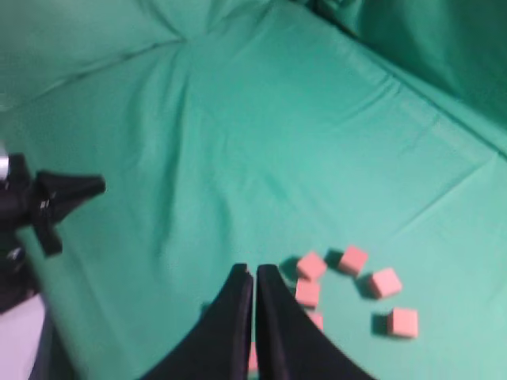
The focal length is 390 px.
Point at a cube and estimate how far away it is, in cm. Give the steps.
Location: (354, 257)
Opposite edges: (346, 272), (359, 249)
Span in the image = √((359 − 346)² + (272 − 249)²) = 26 px
Real span ≈ 3.7 cm
Distance = focal length × real span / span in the image = 390 × 3.7 / 26 = 55.5 cm
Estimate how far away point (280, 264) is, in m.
0.563
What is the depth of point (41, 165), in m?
0.689
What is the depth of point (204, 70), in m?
0.819
